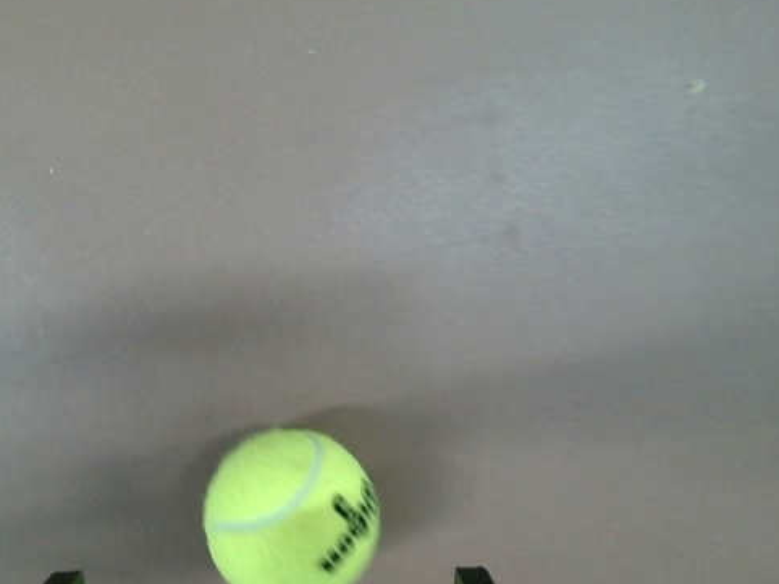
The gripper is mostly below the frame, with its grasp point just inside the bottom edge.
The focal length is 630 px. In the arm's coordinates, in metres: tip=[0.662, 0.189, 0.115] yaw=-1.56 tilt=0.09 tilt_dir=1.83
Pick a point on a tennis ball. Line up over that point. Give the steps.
Tennis ball: at (293, 513)
Spot straight below the gripper: (292, 505)
Offset right in the image ≈ 0.000 m
Offset up in the image ≈ -0.003 m
Image right, in the arm's axes = (cos(yaw), sin(yaw)) = (cos(-1.56), sin(-1.56)) = (0.011, -1.000)
Image up, in the arm's axes = (-sin(yaw), cos(yaw)) = (1.000, 0.011)
Move = offset right · image right + offset up · image up = 0.000 · (0.011, -1.000) + (-0.003) · (1.000, 0.011) = (-0.003, 0.000) m
New position = tip + move = (0.662, 0.189) + (-0.003, 0.000) = (0.659, 0.189) m
Length of the move = √((-0.003)² + 0.000²) = 0.003 m
Lined up already (within 0.02 m)? 0.003 < 0.02, so yes
